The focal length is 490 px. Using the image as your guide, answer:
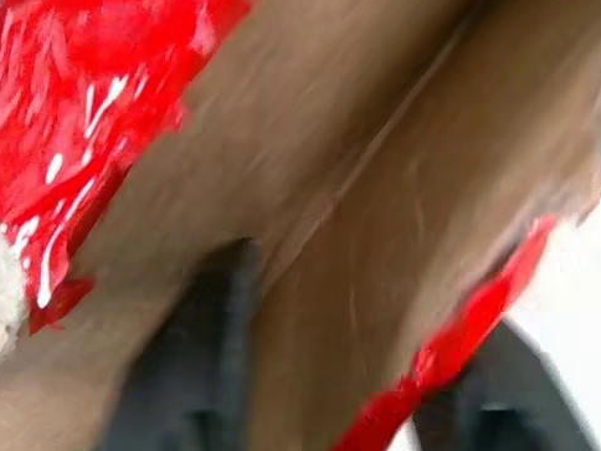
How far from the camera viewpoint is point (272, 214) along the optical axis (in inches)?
3.56

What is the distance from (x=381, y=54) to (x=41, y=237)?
55mm

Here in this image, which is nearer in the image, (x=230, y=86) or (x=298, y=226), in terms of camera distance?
(x=230, y=86)

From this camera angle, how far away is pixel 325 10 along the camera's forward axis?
2.58 inches

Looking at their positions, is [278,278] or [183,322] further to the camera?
[278,278]

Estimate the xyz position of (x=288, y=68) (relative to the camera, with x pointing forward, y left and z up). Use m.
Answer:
(0.070, 0.002, 0.023)

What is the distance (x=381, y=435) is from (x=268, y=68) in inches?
2.05

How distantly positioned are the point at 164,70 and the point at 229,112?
1.2 cm

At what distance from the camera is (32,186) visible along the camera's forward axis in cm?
6.3

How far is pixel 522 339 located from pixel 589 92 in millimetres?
34

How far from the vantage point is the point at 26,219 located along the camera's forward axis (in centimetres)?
6.3

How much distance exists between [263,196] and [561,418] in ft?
0.180

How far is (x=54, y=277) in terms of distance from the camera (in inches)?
2.49

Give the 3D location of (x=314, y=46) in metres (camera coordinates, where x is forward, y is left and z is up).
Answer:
(0.069, -0.002, 0.026)

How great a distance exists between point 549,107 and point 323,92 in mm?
32

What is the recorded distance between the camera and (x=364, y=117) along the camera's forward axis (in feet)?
0.270

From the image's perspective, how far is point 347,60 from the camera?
0.073 metres

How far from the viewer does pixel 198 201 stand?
78 mm

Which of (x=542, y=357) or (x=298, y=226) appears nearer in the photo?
(x=542, y=357)

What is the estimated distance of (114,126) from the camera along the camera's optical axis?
6.1cm

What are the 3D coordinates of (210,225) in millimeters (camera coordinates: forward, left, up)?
(84, 15, 0)
